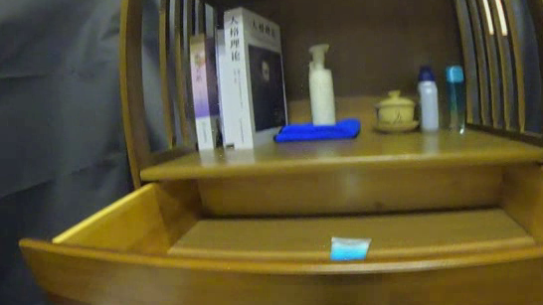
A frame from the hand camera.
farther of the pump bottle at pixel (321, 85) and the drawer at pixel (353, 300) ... pump bottle
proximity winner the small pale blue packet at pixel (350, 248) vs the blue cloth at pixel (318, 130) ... small pale blue packet
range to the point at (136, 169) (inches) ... 16
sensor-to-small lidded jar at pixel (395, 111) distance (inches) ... 21
